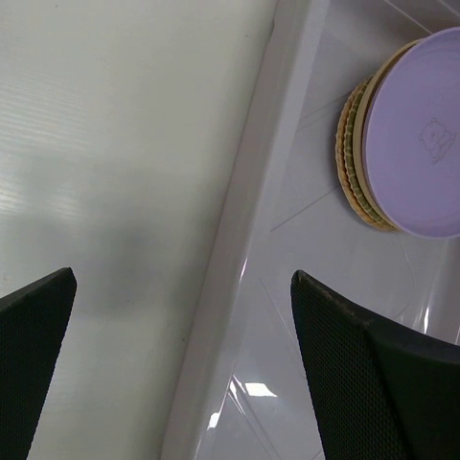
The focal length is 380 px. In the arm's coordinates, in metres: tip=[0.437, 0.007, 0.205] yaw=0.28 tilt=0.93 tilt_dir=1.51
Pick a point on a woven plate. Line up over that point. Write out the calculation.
Woven plate: at (358, 201)
Where the gripper would land: (100, 247)
Error right in the picture ≈ 0.255 m
Error up in the picture ≈ 0.045 m
Picture right, in the arm's axes = (cos(yaw), sin(yaw)) = (cos(0.28), sin(0.28)) = (0.961, 0.276)
Picture up, in the arm's axes = (-sin(yaw), cos(yaw)) = (-0.276, 0.961)
Move = error right × picture right + error up × picture up = 0.255 × (0.961, 0.276) + 0.045 × (-0.276, 0.961) = (0.233, 0.114) m
Target = tip + move = (0.437, 0.007) + (0.233, 0.114) = (0.670, 0.121) m
Distance to move = √(0.233² + 0.114²) = 0.259 m
Lined up before the move (within 0.02 m)? 0.259 ≥ 0.02, so no
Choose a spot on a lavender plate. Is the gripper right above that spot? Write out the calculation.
Lavender plate: at (432, 146)
Where the gripper would land: (100, 247)
Error right in the picture ≈ 0.342 m
Error up in the picture ≈ 0.108 m
Picture right, in the arm's axes = (cos(yaw), sin(yaw)) = (cos(0.28), sin(0.28)) = (0.961, 0.276)
Picture up, in the arm's axes = (-sin(yaw), cos(yaw)) = (-0.276, 0.961)
Move = error right × picture right + error up × picture up = 0.342 × (0.961, 0.276) + 0.108 × (-0.276, 0.961) = (0.299, 0.198) m
Target = tip + move = (0.437, 0.007) + (0.299, 0.198) = (0.736, 0.205) m
Distance to move = √(0.299² + 0.198²) = 0.359 m
Lined up (within 0.02 m)? 0.359 ≥ 0.02, so no
